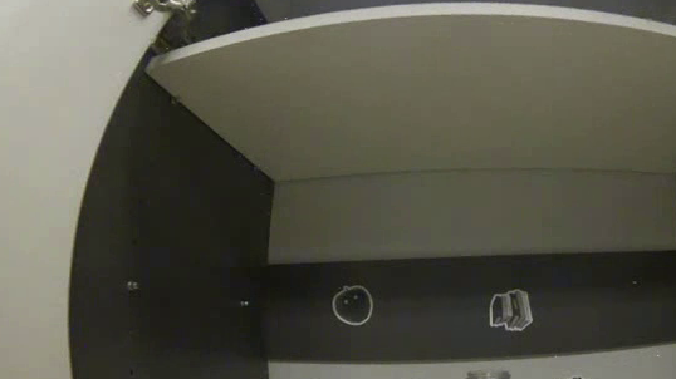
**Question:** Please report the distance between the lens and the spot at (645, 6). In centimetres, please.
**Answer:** 29.1 cm

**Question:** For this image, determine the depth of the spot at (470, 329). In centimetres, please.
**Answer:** 33.9 cm

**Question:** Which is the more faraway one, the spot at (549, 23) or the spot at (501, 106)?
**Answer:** the spot at (501, 106)

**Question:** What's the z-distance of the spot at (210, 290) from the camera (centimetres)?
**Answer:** 31.6 cm

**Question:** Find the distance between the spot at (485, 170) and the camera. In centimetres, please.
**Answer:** 40.6 cm

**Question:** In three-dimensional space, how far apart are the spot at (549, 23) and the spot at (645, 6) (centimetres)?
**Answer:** 22.4 cm

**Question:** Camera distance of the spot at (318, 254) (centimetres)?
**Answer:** 41.1 cm

